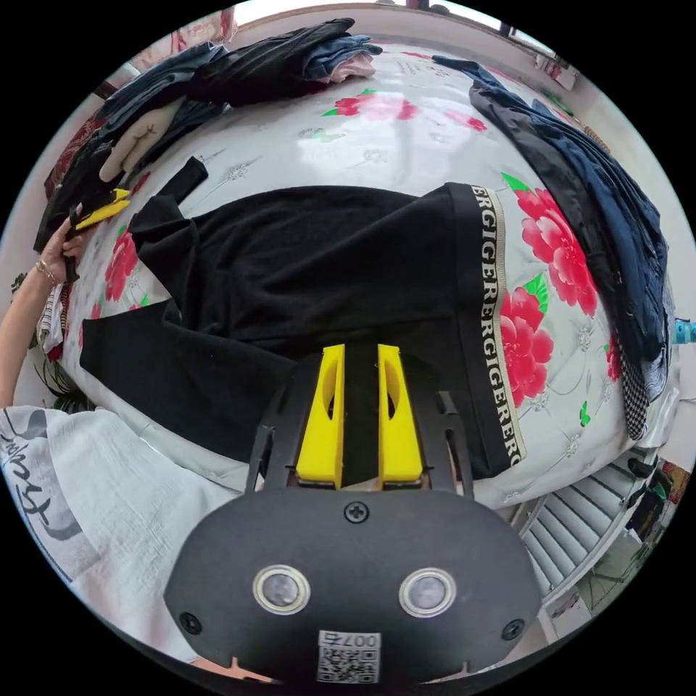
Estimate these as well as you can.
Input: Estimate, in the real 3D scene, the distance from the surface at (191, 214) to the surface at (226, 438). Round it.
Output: roughly 14in
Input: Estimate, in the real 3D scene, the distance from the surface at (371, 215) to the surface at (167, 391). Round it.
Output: roughly 13in
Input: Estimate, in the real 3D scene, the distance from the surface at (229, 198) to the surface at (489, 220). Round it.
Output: roughly 14in
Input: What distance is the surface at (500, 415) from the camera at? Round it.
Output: roughly 7in
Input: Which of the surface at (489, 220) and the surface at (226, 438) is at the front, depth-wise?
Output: the surface at (489, 220)
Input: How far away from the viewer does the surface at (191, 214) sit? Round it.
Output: roughly 9in
